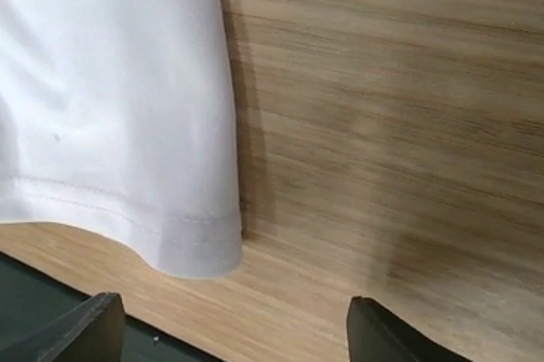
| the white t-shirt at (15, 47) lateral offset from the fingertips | Left 69 mm. |
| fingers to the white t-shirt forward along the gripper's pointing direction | 81 mm. |
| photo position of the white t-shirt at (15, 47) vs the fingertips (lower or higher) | Higher. |
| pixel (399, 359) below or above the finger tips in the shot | Below. |
